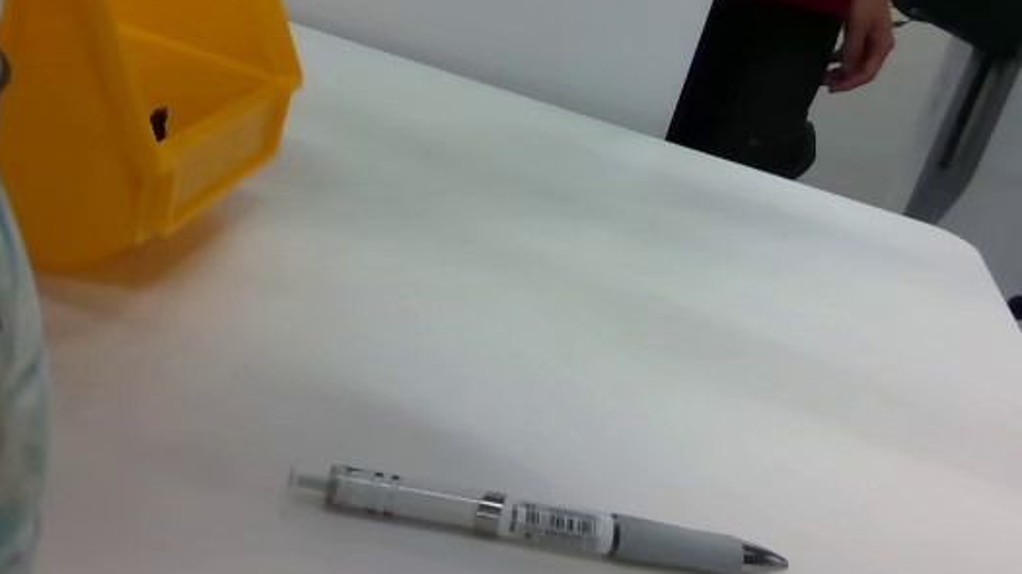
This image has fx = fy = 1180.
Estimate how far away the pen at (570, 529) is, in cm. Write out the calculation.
True span ≈ 14.9 cm
Edge pixels: (290, 480), (784, 568)
Span in pixels = sqrt((784 - 290)^2 + (568 - 480)^2) = 502 px
Distance from the camera = focal length * true span / span in pixels = 1180 * 14.9 / 502 = 35.0 cm
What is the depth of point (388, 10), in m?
0.837
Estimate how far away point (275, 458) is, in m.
0.354
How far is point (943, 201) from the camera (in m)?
1.945
